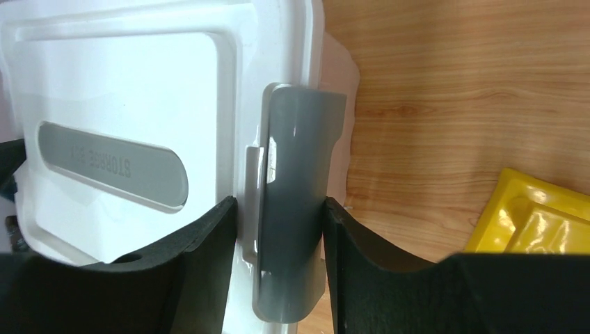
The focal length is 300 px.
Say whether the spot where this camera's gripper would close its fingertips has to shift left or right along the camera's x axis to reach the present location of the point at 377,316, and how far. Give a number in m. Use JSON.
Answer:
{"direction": "right", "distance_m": 0.023}

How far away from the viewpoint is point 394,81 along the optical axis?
240 mm

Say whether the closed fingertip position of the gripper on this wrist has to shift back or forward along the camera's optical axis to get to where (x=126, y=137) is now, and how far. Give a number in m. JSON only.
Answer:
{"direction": "forward", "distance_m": 0.021}

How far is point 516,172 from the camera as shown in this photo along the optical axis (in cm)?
20.5

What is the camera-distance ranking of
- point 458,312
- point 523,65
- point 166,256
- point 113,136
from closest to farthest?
point 458,312, point 166,256, point 113,136, point 523,65

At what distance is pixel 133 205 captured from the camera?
0.581 feet

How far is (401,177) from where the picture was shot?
24.9 cm

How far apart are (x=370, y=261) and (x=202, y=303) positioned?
0.173 ft

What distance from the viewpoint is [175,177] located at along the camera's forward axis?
0.154m

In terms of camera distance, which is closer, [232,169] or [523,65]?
[232,169]

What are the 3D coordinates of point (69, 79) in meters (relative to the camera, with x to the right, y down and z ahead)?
(-0.145, -0.056, 0.192)

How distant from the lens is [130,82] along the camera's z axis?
161 millimetres

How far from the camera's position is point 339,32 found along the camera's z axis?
0.841 feet

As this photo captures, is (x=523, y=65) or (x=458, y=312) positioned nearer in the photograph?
(x=458, y=312)

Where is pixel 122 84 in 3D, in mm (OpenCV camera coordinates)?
(-94, -45, 164)

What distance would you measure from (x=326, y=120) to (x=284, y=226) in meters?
0.049

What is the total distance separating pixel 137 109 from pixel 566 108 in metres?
0.263

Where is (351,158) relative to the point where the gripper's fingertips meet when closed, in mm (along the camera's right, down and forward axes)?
(59, -26, 119)

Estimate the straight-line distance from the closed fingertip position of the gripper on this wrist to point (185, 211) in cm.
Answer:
5.0

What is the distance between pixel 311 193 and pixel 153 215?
96 millimetres

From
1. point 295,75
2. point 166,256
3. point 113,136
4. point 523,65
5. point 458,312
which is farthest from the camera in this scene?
point 523,65

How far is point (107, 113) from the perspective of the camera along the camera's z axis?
17.6 cm

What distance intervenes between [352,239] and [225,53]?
0.095 meters

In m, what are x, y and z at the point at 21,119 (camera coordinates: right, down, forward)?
(-0.221, -0.037, 0.241)

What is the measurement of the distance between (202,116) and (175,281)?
87mm

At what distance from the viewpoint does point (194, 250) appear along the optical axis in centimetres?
8.2
